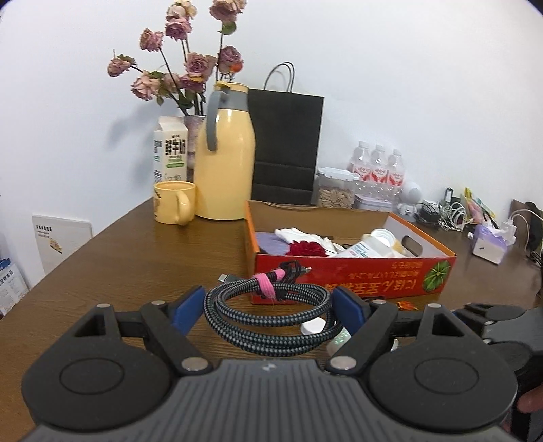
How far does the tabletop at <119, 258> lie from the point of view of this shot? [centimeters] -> 36.1 centimeters.
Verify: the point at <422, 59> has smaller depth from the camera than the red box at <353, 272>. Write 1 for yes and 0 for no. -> 0
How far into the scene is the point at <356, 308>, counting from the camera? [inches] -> 4.5 inches.
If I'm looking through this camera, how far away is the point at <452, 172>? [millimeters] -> 786 millimeters.
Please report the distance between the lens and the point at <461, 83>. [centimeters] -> 65.6 centimeters.
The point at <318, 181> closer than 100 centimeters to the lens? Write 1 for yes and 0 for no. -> 1
